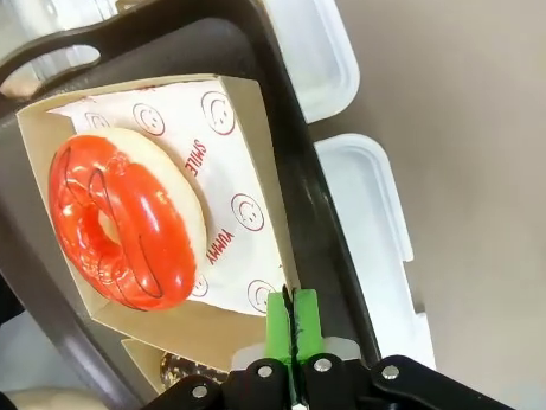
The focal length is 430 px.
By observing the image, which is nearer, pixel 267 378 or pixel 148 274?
pixel 267 378

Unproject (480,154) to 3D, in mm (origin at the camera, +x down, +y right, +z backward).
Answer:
(-60, 256, -486)

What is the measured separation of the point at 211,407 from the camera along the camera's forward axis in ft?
0.31

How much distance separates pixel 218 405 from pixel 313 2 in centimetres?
39.9

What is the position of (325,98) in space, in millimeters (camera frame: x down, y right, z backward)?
(-114, 57, -453)

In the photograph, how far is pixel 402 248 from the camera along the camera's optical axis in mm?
529

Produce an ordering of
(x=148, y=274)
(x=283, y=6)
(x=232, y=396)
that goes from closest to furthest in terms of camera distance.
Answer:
(x=232, y=396)
(x=148, y=274)
(x=283, y=6)

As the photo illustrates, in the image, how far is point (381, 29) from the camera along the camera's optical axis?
426mm

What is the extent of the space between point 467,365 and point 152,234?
2.187 ft

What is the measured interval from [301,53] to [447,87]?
172 mm

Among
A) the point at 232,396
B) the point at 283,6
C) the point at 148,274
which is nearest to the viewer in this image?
the point at 232,396

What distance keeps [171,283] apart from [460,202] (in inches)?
17.25

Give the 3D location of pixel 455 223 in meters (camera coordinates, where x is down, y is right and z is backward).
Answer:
(0.025, 0.238, -0.527)

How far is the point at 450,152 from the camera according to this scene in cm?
48.6

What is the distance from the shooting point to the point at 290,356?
0.12 m

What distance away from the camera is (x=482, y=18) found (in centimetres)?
41.4

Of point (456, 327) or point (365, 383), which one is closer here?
point (365, 383)

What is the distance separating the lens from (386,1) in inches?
16.27

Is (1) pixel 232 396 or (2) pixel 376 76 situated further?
(2) pixel 376 76

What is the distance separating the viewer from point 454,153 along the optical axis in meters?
0.49

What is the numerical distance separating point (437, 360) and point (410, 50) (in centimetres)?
48.1

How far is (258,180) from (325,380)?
0.09m

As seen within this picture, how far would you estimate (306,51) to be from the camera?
42.7 centimetres
